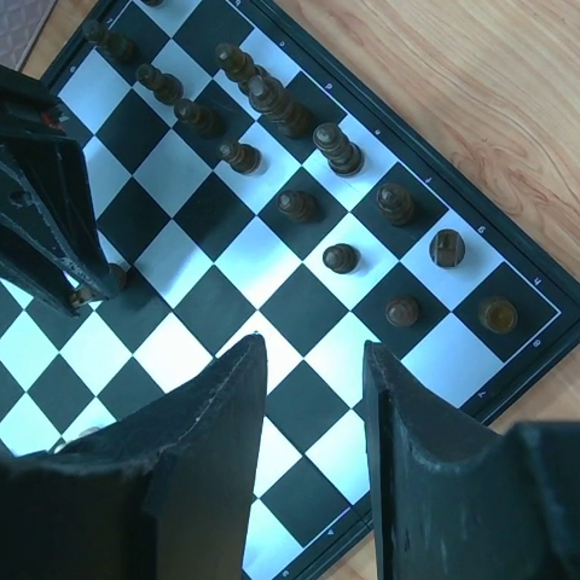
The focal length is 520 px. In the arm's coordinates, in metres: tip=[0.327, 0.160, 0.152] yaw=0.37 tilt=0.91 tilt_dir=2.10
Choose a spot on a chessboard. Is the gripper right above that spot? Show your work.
Chessboard: at (453, 290)
Going straight down, the gripper lands at: (370, 325)
Gap right in the image ≈ 0.041 m
Gap up in the image ≈ 0.018 m
Image right, in the arm's axes = (cos(yaw), sin(yaw)) = (cos(0.37), sin(0.37)) = (0.932, 0.362)
Image up, in the arm's axes = (-sin(yaw), cos(yaw)) = (-0.362, 0.932)
Move = gap right × image right + gap up × image up = 0.041 × (0.932, 0.362) + 0.018 × (-0.362, 0.932) = (0.032, 0.032) m
New position = tip + move = (0.327, 0.160) + (0.032, 0.032) = (0.359, 0.192) m
Length of the move = √(0.032² + 0.032²) = 0.045 m
Lined up (within 0.02 m)? 0.045 ≥ 0.02, so no
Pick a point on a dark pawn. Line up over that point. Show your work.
Dark pawn: at (343, 156)
Going straight down, the gripper lands at: (370, 325)
Gap right in the image ≈ -0.008 m
Gap up in the image ≈ 0.081 m
Image right, in the arm's axes = (cos(yaw), sin(yaw)) = (cos(0.37), sin(0.37)) = (0.932, 0.362)
Image up, in the arm's axes = (-sin(yaw), cos(yaw)) = (-0.362, 0.932)
Move = gap right × image right + gap up × image up = -0.008 × (0.932, 0.362) + 0.081 × (-0.362, 0.932) = (-0.037, 0.073) m
New position = tip + move = (0.327, 0.160) + (-0.037, 0.073) = (0.290, 0.233) m
Length of the move = √((-0.037)² + 0.073²) = 0.082 m
Lined up before moving (within 0.02 m)? 0.082 ≥ 0.02, so no
